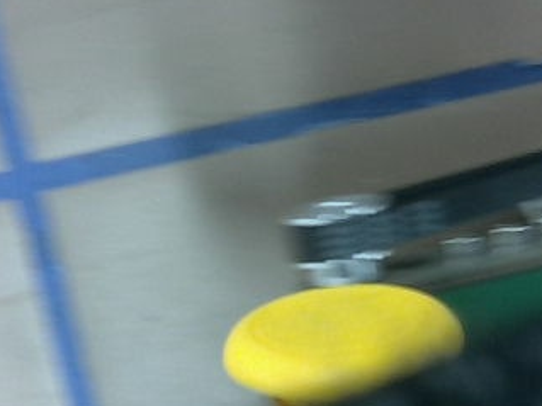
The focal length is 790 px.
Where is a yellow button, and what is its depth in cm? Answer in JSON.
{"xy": [313, 347], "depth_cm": 16.0}
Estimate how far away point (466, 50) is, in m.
0.273
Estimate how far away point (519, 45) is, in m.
0.275
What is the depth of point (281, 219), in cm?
28.1
